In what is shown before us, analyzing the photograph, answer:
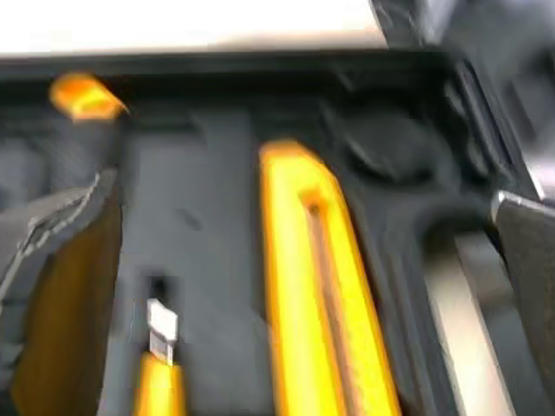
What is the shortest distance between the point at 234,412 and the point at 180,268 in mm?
41

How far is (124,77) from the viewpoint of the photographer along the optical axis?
184 mm

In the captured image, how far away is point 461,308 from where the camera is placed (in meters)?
0.151

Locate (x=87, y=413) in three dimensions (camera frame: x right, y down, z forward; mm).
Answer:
(-26, 29, 75)

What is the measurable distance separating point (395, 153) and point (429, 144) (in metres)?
0.013

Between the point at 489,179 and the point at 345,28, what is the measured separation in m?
0.105

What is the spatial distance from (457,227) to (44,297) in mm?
129

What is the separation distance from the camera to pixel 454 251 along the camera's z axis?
0.165m

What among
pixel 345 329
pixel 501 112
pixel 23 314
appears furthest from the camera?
pixel 501 112

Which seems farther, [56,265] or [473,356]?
[473,356]

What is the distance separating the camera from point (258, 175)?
0.541 feet

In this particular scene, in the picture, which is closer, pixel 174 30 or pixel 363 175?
pixel 363 175

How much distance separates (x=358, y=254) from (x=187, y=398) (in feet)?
0.190

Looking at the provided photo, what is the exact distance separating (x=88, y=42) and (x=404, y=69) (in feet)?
0.420

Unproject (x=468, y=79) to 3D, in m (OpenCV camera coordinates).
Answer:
(0.066, -0.044, 0.191)

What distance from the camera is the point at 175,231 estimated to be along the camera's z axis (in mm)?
150

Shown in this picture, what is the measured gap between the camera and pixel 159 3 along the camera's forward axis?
0.826 feet

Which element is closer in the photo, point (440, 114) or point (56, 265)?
point (56, 265)

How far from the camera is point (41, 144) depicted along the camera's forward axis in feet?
0.559

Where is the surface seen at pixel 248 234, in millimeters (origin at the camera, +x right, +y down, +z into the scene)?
(-8, 7, 150)

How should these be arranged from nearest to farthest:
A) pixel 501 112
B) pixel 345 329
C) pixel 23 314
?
pixel 23 314 < pixel 345 329 < pixel 501 112

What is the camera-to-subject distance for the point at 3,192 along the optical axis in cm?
15.7

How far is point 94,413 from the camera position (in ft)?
0.258
